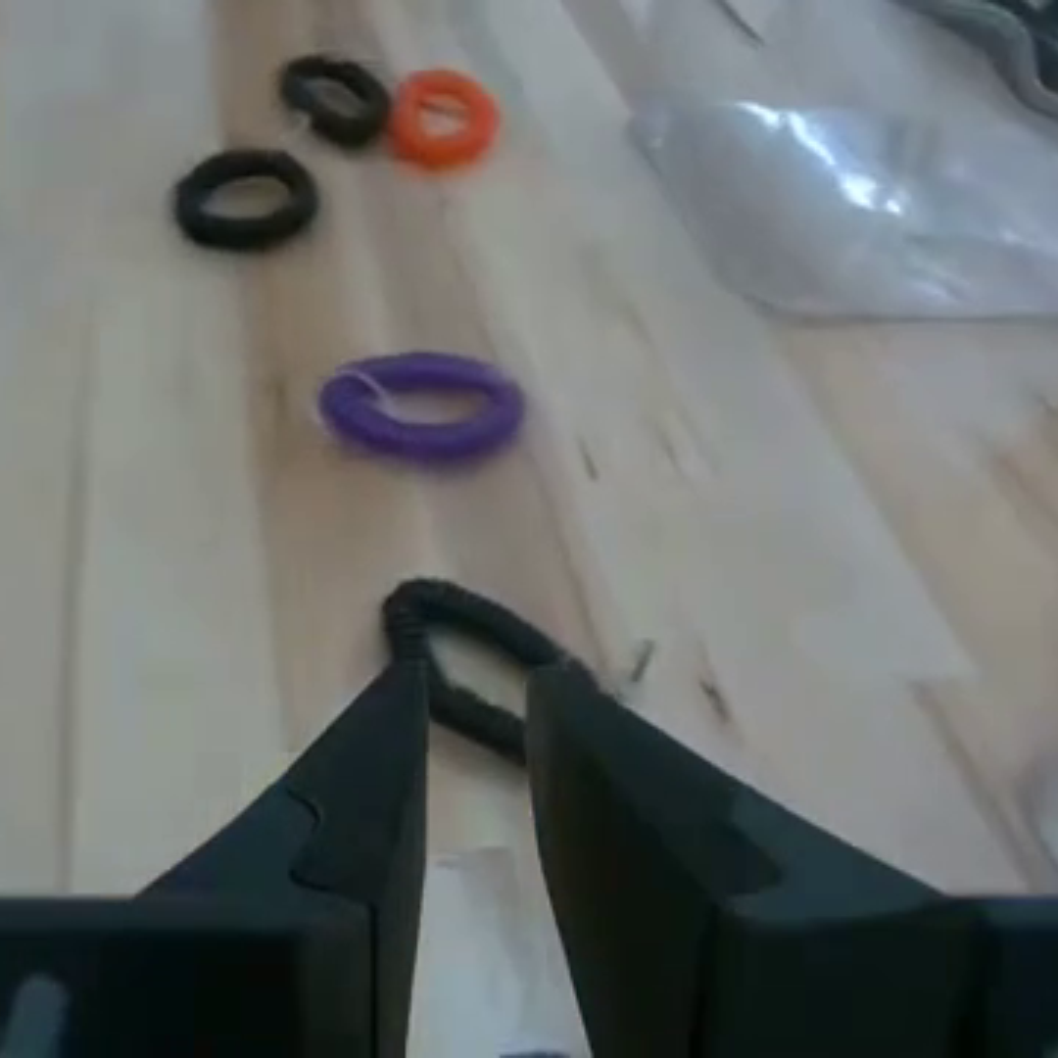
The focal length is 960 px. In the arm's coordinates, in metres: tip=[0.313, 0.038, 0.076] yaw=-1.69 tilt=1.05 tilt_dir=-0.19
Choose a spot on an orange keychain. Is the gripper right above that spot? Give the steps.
Orange keychain: at (442, 121)
Going straight down, the gripper lands at: (384, 945)
Offset right in the image ≈ 0.020 m
Offset up in the image ≈ 0.311 m
Image right, in the arm's axes = (cos(yaw), sin(yaw)) = (cos(-1.69), sin(-1.69)) = (-0.119, -0.993)
Image up, in the arm's axes = (-sin(yaw), cos(yaw)) = (0.993, -0.119)
Move = offset right × image right + offset up × image up = 0.020 × (-0.119, -0.993) + 0.311 × (0.993, -0.119) = (0.306, -0.057) m
Target = tip + move = (0.313, 0.038) + (0.306, -0.057) = (0.619, -0.019) m
Length of the move = √(0.306² + (-0.057)²) = 0.311 m
Lined up (within 0.02 m)? 0.311 ≥ 0.02, so no
